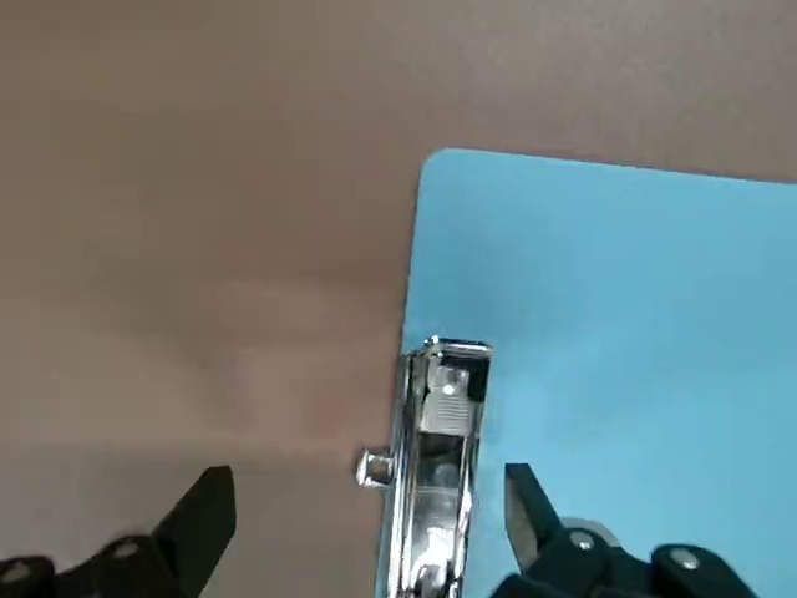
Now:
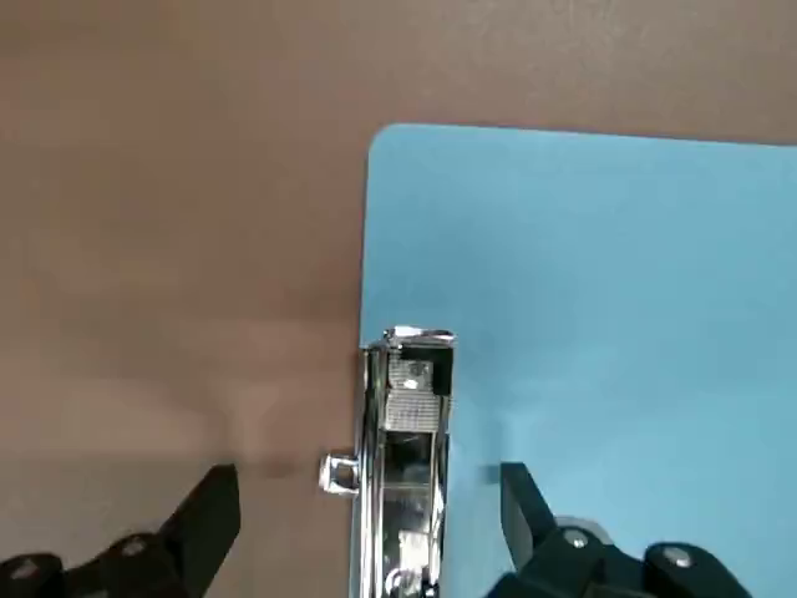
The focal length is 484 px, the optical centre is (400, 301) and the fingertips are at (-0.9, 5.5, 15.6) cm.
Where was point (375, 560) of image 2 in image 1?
[404, 552]
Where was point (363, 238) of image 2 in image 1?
[410, 252]
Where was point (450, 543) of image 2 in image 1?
[474, 539]
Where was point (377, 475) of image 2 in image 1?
[411, 472]
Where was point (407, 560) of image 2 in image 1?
[434, 553]
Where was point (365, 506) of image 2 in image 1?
[397, 501]
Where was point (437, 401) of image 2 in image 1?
[471, 407]
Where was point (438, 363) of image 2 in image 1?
[474, 371]
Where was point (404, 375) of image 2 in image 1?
[441, 381]
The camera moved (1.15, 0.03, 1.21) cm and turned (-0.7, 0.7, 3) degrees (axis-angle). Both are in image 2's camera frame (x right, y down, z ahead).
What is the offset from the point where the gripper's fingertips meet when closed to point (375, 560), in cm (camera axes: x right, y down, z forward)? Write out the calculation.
Same point in image 1: (404, 552)
Lens distortion: small
Without the rotation = (404, 552) rotated by (0.7, -0.7, -3) degrees = (411, 544)
Disparity in x = 411 - 375 = 36 px
Pixels from centre = 411 - 400 = 11 px
Depth = (focal length * move right - pixels from centre * move ahead) / disparity = (484 * 1.15 - 11 * 1.21) / 36 = (556.6 - 13.31) / 36 = 543.29 / 36 = 15.1 cm
Right of the camera = (x - centre x) * depth / focal length = (375 - 400) * 15.1 / 484 = -0.8 cm
Down from the camera = (y - centre y) * depth / focal length = (560 - 301) * 15.1 / 484 = 8.1 cm
From the fingertips = (right, down, depth) - fingertips = (-0.8, 8.1, 15.1) - (-0.9, 5.5, 15.6) = (0.1, 2.6, -0.5) cm
Between the fingers? no
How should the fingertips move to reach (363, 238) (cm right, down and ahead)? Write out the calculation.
Same point in image 1: (410, 252)
Lens distortion: small
Without the rotation = (410, 252) rotated by (0.7, -0.7, -3) degrees = (401, 246)
Disparity in x = 401 - 363 = 38 px
Pixels from centre = 401 - 400 = 1 px
Depth = (focal length * move right - pixels from centre * move ahead) / disparity = (484 * 1.15 - 1 * 1.21) / 38 = (556.6 - 1.21) / 38 = 555.39 / 38 = 14.6 cm
Right of the camera = (x - centre x) * depth / focal length = (363 - 400) * 14.6 / 484 = -1.1 cm
Down from the camera = (y - centre y) * depth / focal length = (238 - 301) * 14.6 / 484 = -1.9 cm
From the fingertips = (right, down, depth) - fingertips = (-1.1, -1.9, 14.6) - (-0.9, 5.5, 15.6) = (-0.2, -7.4, -1.0) cm
Between the fingers? no
